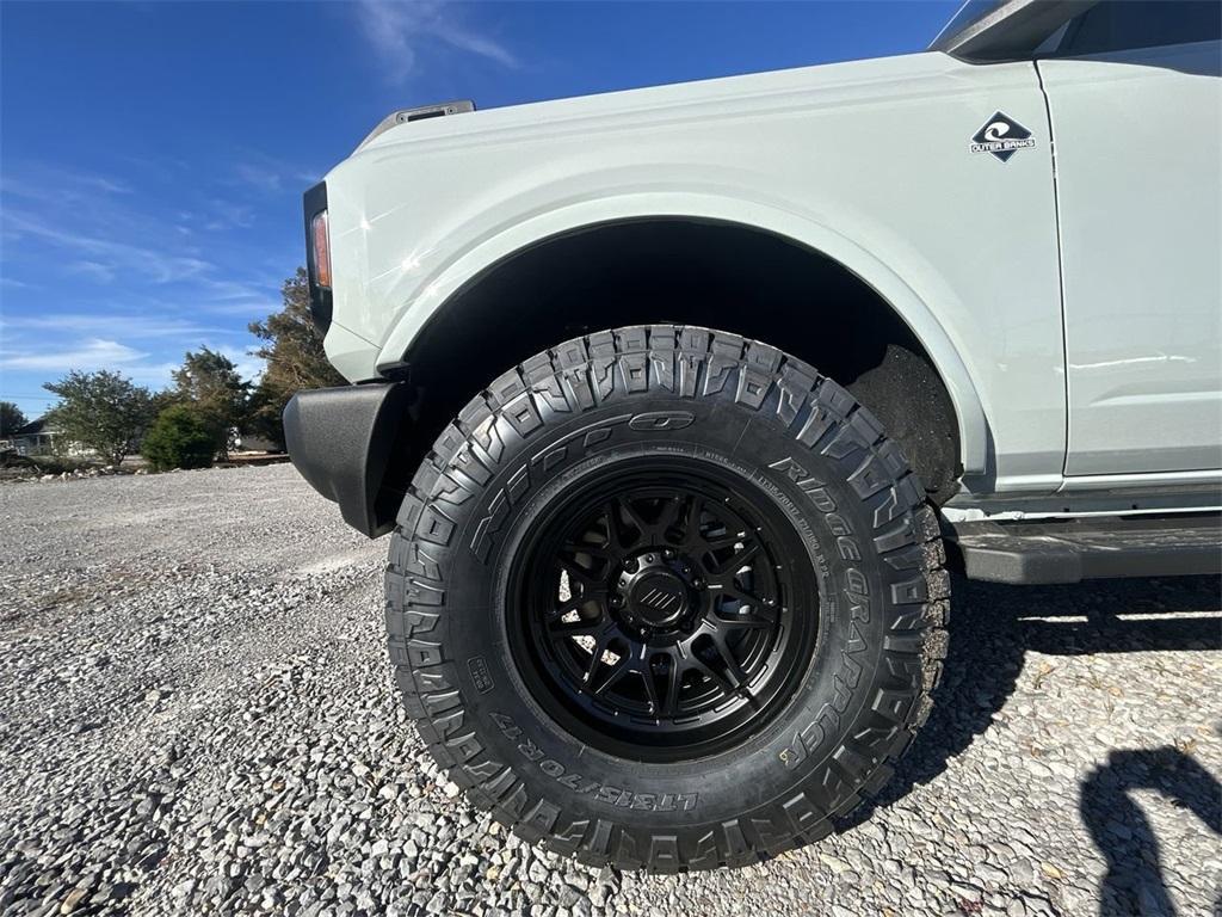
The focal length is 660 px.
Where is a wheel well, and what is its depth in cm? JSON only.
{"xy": [697, 297], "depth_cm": 130.9}
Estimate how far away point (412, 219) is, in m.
1.059
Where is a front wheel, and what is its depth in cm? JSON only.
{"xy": [665, 599], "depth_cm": 102.9}
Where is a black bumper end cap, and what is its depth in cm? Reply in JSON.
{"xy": [349, 448], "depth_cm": 105.7}
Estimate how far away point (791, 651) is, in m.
1.007
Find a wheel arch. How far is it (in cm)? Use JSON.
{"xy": [652, 217], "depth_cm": 102.3}
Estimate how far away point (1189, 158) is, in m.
0.977
